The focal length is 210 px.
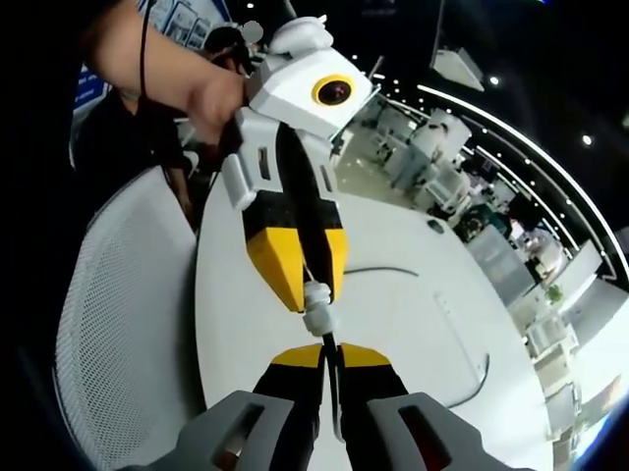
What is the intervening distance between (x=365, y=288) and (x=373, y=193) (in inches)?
111.31

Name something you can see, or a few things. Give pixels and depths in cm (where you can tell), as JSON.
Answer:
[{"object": "mesh chair", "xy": [119, 325]}, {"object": "gland", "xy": [316, 305], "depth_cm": 10.4}, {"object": "cable", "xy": [332, 364]}]

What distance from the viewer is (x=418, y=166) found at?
3.17m

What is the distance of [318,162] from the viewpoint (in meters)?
0.13

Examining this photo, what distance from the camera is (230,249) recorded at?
1.189 feet

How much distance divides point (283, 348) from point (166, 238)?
247 millimetres

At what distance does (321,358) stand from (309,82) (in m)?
0.15

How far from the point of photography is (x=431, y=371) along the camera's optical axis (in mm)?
337

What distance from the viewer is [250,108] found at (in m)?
0.10

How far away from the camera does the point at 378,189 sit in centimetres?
324.9

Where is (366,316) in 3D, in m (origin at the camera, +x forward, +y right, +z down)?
(0.385, 0.082, 0.142)

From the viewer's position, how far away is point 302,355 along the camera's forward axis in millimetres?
85

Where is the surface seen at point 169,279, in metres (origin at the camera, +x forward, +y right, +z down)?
(0.249, -0.235, 0.053)

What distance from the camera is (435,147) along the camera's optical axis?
2758 mm

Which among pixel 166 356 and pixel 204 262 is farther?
pixel 204 262

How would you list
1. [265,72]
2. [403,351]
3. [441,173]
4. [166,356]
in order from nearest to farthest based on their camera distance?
[265,72]
[166,356]
[403,351]
[441,173]

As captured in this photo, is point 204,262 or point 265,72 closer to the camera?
point 265,72

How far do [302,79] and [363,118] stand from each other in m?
5.97
